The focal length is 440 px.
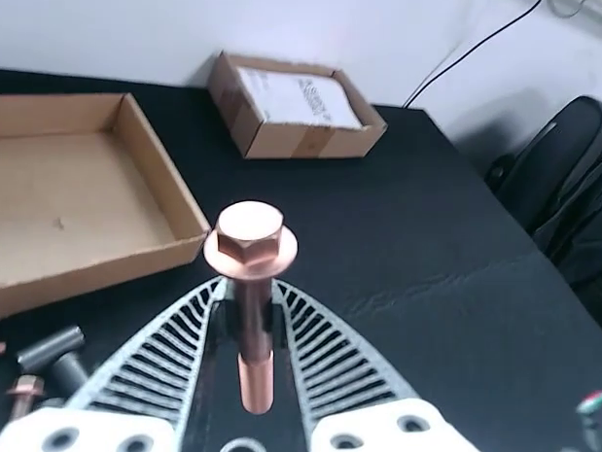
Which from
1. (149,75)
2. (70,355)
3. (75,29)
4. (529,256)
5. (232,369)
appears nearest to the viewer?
(70,355)

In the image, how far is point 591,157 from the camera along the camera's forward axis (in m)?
0.84

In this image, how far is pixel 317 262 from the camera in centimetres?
42.6

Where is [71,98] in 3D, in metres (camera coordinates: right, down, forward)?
(-0.190, -0.105, 0.363)

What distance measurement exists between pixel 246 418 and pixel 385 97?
0.56 metres

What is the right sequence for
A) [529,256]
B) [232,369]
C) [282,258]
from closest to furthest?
[282,258] → [232,369] → [529,256]

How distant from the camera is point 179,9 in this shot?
1.444 feet

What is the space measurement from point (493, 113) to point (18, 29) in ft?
2.72

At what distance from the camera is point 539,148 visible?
0.90 meters

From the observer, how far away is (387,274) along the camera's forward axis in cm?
46.2

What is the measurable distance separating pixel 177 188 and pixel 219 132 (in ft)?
0.50

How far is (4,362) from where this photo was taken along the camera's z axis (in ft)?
0.84

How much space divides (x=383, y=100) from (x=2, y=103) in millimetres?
538

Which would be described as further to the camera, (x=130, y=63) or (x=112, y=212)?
(x=130, y=63)

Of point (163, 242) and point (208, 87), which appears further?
point (208, 87)

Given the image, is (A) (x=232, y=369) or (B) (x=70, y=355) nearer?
(B) (x=70, y=355)

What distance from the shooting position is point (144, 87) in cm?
48.3

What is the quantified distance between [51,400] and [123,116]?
247 mm

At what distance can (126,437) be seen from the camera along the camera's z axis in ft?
0.23

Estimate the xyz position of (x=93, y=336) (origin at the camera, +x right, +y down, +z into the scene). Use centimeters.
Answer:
(-13.5, 7.2, 28.7)

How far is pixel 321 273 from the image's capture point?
1.375ft

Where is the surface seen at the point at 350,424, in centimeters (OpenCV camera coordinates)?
(0.8, 3.3, 7.4)

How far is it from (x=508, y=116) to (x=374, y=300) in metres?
0.70
